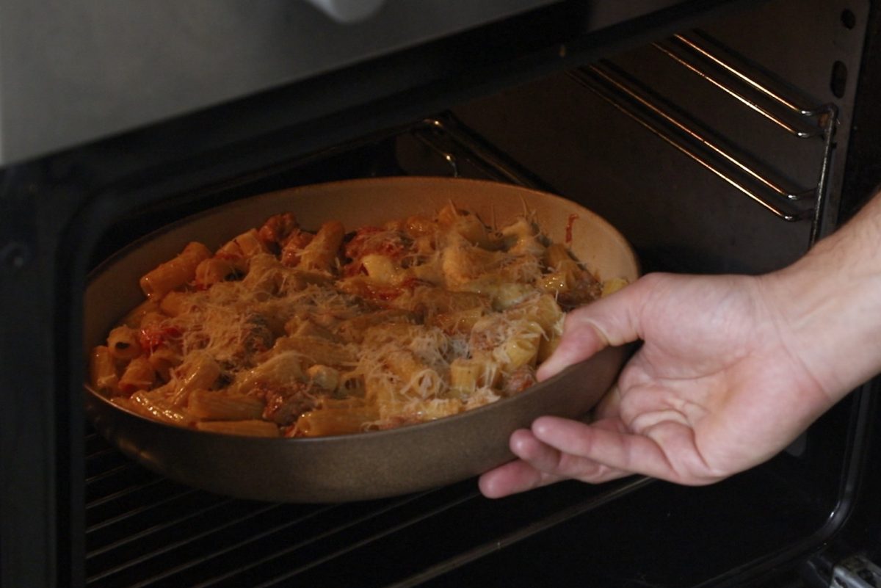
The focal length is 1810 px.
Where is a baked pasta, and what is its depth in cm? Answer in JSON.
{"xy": [345, 323], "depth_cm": 85.4}
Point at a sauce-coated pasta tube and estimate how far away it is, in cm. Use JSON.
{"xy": [175, 271], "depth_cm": 90.0}
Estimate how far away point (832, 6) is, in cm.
81.7
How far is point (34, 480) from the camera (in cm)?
62.8
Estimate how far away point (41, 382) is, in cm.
61.5
